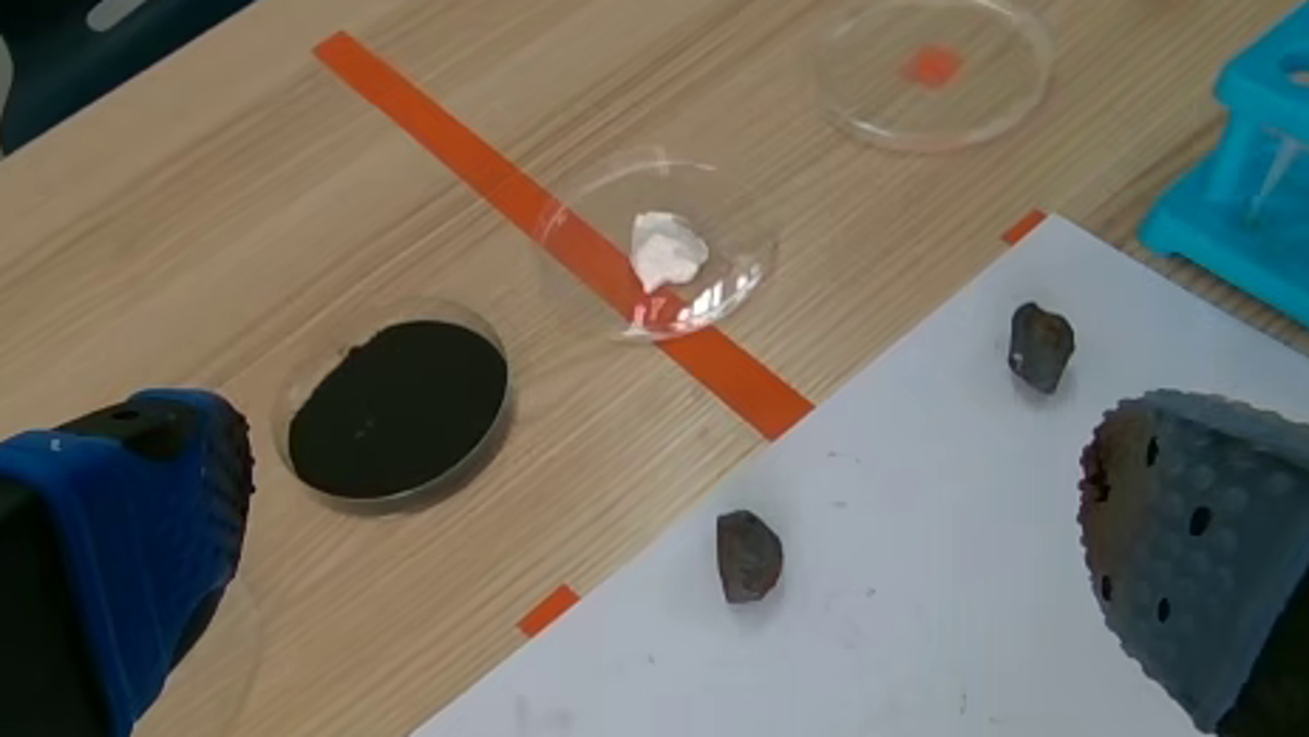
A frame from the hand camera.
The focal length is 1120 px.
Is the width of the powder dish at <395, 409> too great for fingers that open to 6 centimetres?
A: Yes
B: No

A

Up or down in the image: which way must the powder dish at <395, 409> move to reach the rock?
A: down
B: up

A

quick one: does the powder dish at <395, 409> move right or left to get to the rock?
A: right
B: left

A

